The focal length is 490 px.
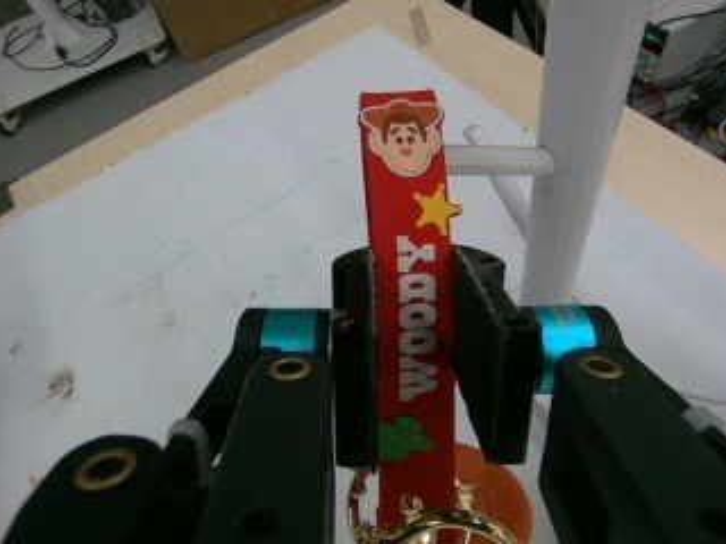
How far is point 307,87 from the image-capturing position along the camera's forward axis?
1.337 feet

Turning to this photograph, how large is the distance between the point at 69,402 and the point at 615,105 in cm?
31.1

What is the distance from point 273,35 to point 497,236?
167.7 cm

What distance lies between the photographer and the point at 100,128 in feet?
5.113

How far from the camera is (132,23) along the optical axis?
1723 mm

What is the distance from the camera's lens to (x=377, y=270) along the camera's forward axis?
10.6 cm

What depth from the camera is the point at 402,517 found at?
0.363 feet

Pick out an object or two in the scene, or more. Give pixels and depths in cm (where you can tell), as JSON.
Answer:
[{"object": "gold ring", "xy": [416, 522]}, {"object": "red keychain strap", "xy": [404, 259], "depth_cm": 10.6}, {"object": "horizontal peg", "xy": [500, 159], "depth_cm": 12.2}]

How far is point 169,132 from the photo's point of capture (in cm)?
43.6

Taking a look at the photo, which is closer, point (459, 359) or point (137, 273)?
point (459, 359)

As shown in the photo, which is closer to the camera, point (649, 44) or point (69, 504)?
point (69, 504)

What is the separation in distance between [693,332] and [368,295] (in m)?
0.218

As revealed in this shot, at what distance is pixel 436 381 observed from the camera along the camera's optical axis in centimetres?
10.7

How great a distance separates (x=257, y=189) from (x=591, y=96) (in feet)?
0.895

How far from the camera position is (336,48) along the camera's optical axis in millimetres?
430

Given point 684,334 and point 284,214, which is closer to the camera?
point 684,334

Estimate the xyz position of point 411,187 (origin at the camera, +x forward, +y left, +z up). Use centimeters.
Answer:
(10.5, -1.0, 1.8)

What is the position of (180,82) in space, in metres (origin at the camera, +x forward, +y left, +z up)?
(1.609, 0.599, 0.622)
